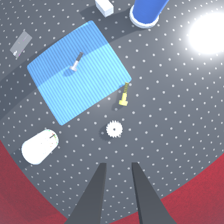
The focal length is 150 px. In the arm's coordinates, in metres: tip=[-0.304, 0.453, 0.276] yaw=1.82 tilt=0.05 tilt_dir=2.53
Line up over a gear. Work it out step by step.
Gear: pixel (114, 131)
Where the gripper would land: (114, 112)
Gap right in the picture ≈ -0.001 m
Gap up in the picture ≈ -0.050 m
Picture right, in the arm's axes = (cos(yaw), sin(yaw)) = (cos(1.82), sin(1.82)) = (-0.247, 0.969)
Picture up, in the arm's axes = (-sin(yaw), cos(yaw)) = (-0.969, -0.247)
Move = gap right * picture right + gap up * picture up = -0.001 * (-0.247, 0.969) + (-0.050) * (-0.969, -0.247) = (0.049, 0.011) m
Target = tip + move = (-0.304, 0.453) + (0.049, 0.011) = (-0.255, 0.464) m
Distance to move = sqrt(0.049^2 + 0.011^2) = 0.050 m
Lined up already (within 0.02 m)? 0.050 >= 0.02, so no
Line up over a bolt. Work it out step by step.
Bolt: pixel (124, 95)
Where the gripper would land: (114, 112)
Gap right in the picture ≈ 0.029 m
Gap up in the picture ≈ 0.049 m
Picture right, in the arm's axes = (cos(yaw), sin(yaw)) = (cos(1.82), sin(1.82)) = (-0.247, 0.969)
Picture up, in the arm's axes = (-sin(yaw), cos(yaw)) = (-0.969, -0.247)
Move = gap right * picture right + gap up * picture up = 0.029 * (-0.247, 0.969) + 0.049 * (-0.969, -0.247) = (-0.055, 0.016) m
Target = tip + move = (-0.304, 0.453) + (-0.055, 0.016) = (-0.359, 0.469) m
Distance to move = sqrt((-0.055)^2 + 0.016^2) = 0.057 m
Lined up already (within 0.02 m)? 0.057 >= 0.02, so no
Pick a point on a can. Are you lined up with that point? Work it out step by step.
Can: pixel (39, 146)
Where the gripper would land: (114, 112)
Gap right in the picture ≈ -0.184 m
Gap up in the picture ≈ -0.063 m
Picture right, in the arm's axes = (cos(yaw), sin(yaw)) = (cos(1.82), sin(1.82)) = (-0.247, 0.969)
Picture up, in the arm's axes = (-sin(yaw), cos(yaw)) = (-0.969, -0.247)
Move = gap right * picture right + gap up * picture up = -0.184 * (-0.247, 0.969) + (-0.063) * (-0.969, -0.247) = (0.106, -0.163) m
Target = tip + move = (-0.304, 0.453) + (0.106, -0.163) = (-0.198, 0.290) m
Distance to move = sqrt(0.106^2 + (-0.163)^2) = 0.194 m
Lined up (within 0.02 m)? 0.194 >= 0.02, so no
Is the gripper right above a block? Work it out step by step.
Block: pixel (104, 6)
Where the gripper would land: (114, 112)
Gap right in the picture ≈ -0.023 m
Gap up in the picture ≈ 0.313 m
Picture right, in the arm's axes = (cos(yaw), sin(yaw)) = (cos(1.82), sin(1.82)) = (-0.247, 0.969)
Picture up, in the arm's axes = (-sin(yaw), cos(yaw)) = (-0.969, -0.247)
Move = gap right * picture right + gap up * picture up = -0.023 * (-0.247, 0.969) + 0.313 * (-0.969, -0.247) = (-0.298, -0.100) m
Target = tip + move = (-0.304, 0.453) + (-0.298, -0.100) = (-0.602, 0.353) m
Distance to move = sqrt((-0.298)^2 + (-0.100)^2) = 0.314 m
Lined up (within 0.02 m)? 0.314 >= 0.02, so no
